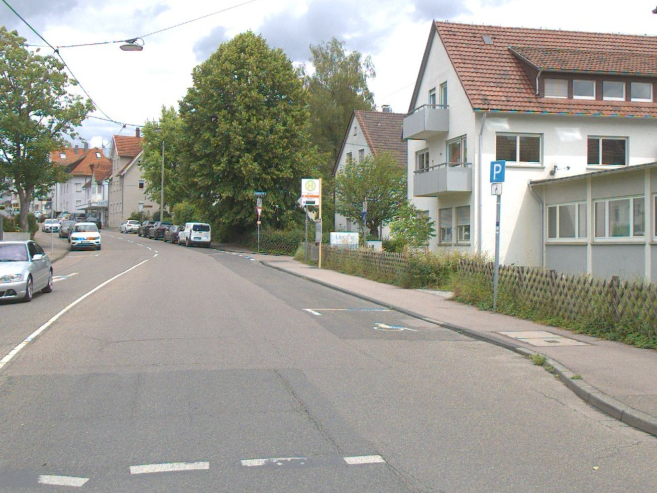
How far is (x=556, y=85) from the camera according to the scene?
114ft

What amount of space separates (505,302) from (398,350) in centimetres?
553

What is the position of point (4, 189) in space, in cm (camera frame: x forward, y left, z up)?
(4920, 1986, 335)

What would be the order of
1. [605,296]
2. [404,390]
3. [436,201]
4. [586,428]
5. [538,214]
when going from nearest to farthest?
[586,428] < [404,390] < [605,296] < [538,214] < [436,201]

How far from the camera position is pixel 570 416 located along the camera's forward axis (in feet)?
23.6

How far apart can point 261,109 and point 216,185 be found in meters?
6.43

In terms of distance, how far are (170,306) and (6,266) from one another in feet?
14.8

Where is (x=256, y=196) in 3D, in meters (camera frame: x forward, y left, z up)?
(59.04, 5.22, 3.51)

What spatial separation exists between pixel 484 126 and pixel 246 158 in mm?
28198

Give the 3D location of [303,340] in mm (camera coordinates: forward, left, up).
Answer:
(11609, 361, -1278)

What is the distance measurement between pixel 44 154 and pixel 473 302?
38.1 m

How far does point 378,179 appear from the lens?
197ft

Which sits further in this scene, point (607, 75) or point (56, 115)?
point (56, 115)

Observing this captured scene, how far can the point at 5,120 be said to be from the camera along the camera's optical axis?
4703 cm

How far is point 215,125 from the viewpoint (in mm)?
61757

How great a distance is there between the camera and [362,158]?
199 ft

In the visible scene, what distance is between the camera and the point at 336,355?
10.2 m

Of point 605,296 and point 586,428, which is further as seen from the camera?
point 605,296

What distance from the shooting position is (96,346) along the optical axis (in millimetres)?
10875

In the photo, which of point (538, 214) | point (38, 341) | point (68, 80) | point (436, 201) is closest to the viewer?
point (38, 341)

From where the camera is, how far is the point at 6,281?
59.0ft

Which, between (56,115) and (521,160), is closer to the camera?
(521,160)

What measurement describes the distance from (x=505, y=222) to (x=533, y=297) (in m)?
19.2
